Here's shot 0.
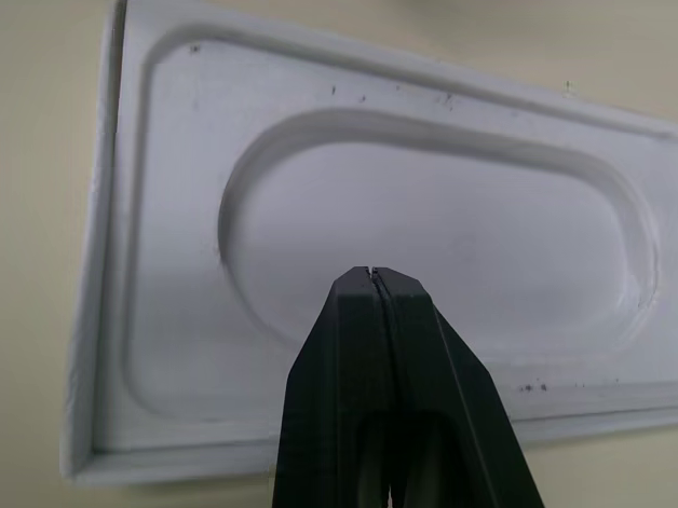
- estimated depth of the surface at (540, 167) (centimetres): 14
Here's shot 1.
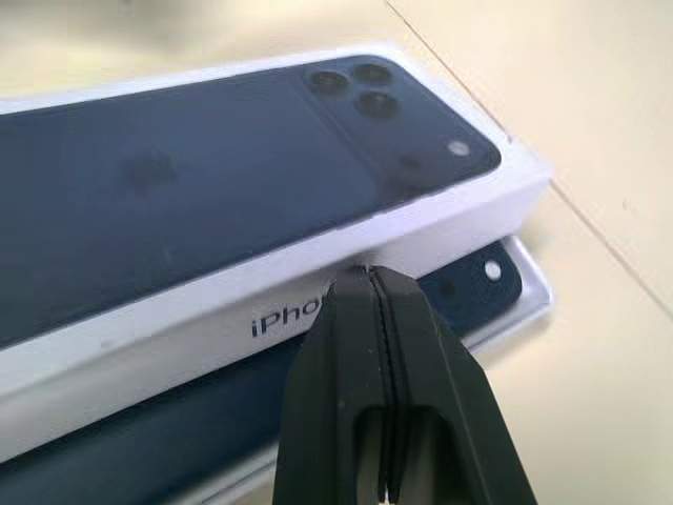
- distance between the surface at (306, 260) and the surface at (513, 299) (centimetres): 8
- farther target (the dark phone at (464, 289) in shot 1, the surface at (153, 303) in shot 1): dark phone at (464, 289) in shot 1
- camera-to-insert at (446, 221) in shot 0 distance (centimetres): 12
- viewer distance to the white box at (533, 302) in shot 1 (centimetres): 15
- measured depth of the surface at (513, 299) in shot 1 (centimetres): 14
